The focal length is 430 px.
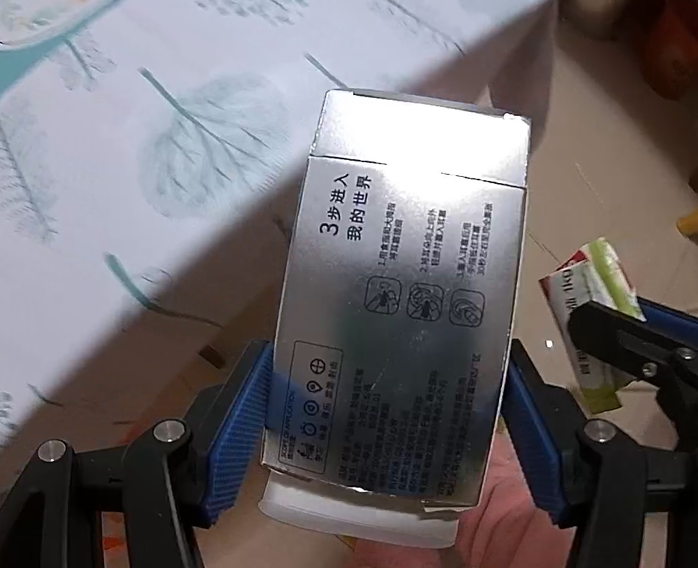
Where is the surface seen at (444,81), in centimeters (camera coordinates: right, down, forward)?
(6.6, -14.2, 27.3)

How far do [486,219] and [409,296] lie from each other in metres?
0.030

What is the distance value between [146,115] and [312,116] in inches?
4.20

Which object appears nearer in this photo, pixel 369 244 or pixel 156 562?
pixel 156 562

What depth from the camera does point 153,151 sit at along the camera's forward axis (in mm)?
229

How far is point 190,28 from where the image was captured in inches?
9.90

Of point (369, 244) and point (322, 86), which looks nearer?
point (369, 244)

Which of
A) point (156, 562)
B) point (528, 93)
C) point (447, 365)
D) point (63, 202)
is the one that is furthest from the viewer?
point (528, 93)

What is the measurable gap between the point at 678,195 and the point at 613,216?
335 millimetres

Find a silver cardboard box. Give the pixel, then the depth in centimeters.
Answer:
[406, 295], 11.2 centimeters

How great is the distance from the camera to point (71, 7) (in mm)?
255

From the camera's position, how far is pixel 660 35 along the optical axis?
0.998 m

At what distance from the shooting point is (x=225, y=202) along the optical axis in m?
0.225

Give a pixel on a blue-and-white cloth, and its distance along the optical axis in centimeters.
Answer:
(190, 85), 24.0 centimeters

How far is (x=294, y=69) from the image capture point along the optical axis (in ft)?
0.810

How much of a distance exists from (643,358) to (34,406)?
0.291 metres

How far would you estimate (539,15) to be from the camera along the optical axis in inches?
11.67

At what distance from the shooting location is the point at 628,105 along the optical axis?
1.124m

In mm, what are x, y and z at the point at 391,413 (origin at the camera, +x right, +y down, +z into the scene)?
(11, 35, 110)
